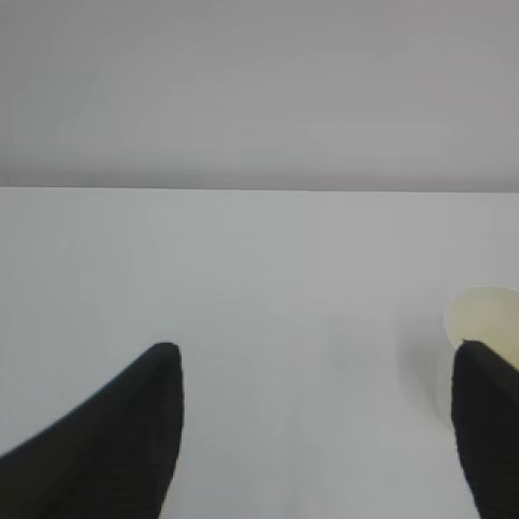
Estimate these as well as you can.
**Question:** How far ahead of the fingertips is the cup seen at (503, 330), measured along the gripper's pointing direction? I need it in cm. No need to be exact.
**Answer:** 20 cm

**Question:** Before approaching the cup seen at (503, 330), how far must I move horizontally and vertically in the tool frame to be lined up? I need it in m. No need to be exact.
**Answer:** 0.12 m to the right and 0.10 m down

